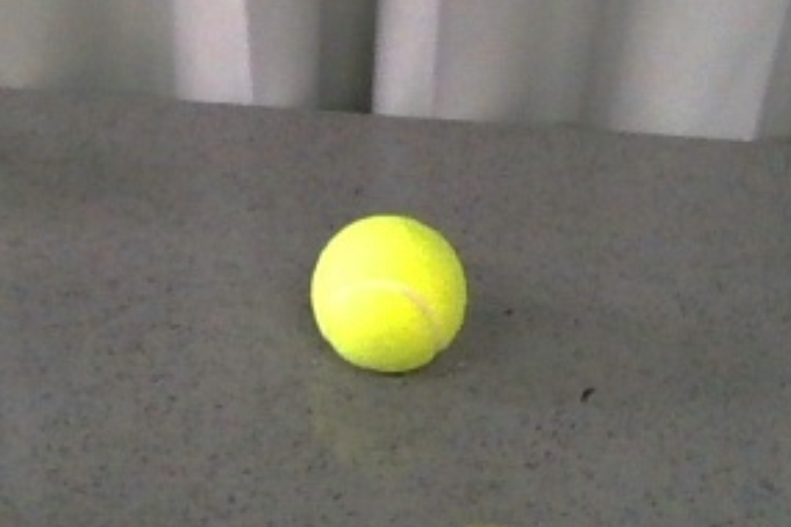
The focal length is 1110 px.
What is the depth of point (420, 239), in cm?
47.0
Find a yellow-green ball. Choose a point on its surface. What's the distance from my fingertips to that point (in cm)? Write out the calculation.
Where the fingertips would meet: pixel (395, 358), depth ≈ 10.0 cm
Yellow-green ball: pixel (392, 289), depth ≈ 45.2 cm
Ahead = object depth − fingertip depth = 45.2 − 10.0 = 35.2 cm
Right of the fingertips ≈ 2.6 cm
Down from the fingertips ≈ 5.1 cm
Distance = √(ahead² + right² + down²) = √(35.2² + 2.6² + 5.1²) = 35.7 cm
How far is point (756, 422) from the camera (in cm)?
46.1
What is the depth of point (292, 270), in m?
0.543
